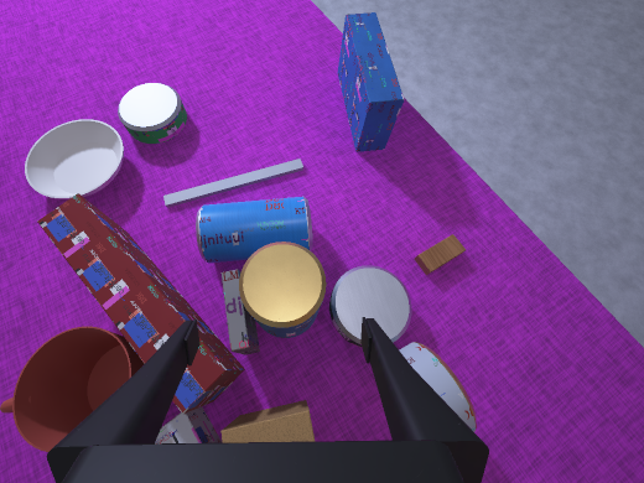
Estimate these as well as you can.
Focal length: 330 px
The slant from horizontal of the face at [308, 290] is 0°.
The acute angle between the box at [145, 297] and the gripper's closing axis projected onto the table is 46°.
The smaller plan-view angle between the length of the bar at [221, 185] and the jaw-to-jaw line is 18°.
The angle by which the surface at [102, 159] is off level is 0°.
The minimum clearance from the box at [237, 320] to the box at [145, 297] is 1 cm.
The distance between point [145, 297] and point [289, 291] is 12 cm.
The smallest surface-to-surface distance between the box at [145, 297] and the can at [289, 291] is 4 cm.
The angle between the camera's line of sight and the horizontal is 69°.
